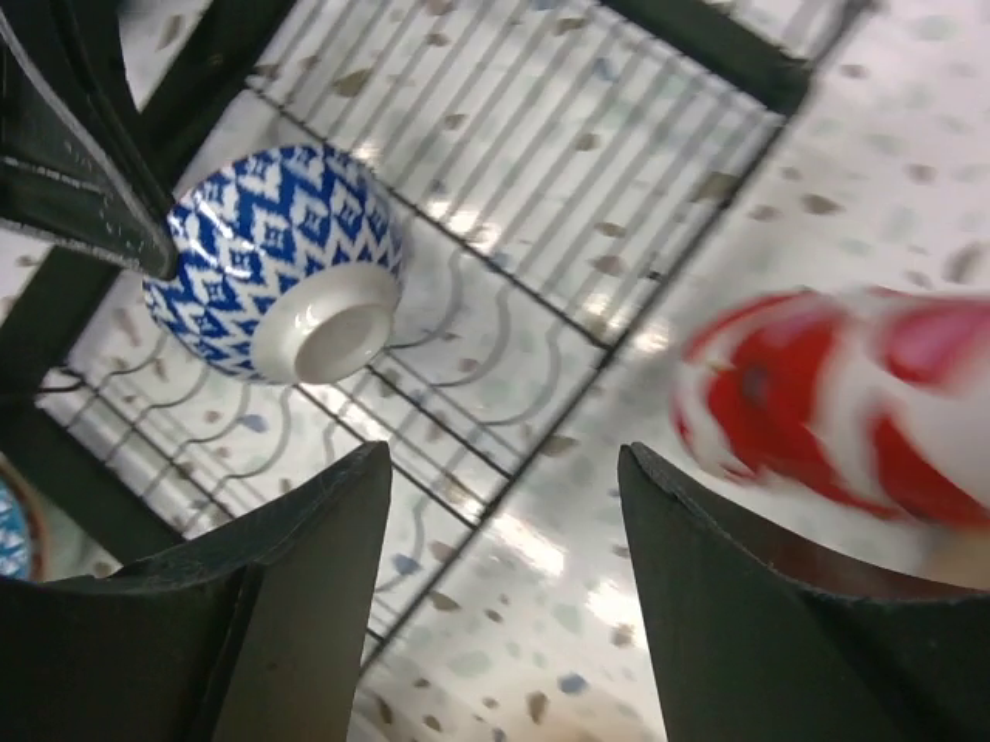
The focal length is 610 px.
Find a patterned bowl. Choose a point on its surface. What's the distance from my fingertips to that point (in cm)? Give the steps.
Where the fingertips would meet: at (501, 453), depth ≈ 14.9 cm
Patterned bowl: at (283, 294), depth ≈ 22.7 cm
Forward = object depth - fingertip depth = 22.7 - 14.9 = 7.8 cm
Right of the fingertips ≈ -8.2 cm
Down from the fingertips ≈ -5.0 cm
Straight-line distance = √(forward² + right² + down²) = √(7.8² + (-8.2)² + (-5.0)²) = 12.4 cm
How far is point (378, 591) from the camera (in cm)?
37.8
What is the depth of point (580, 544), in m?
0.355
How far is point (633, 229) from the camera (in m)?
0.347
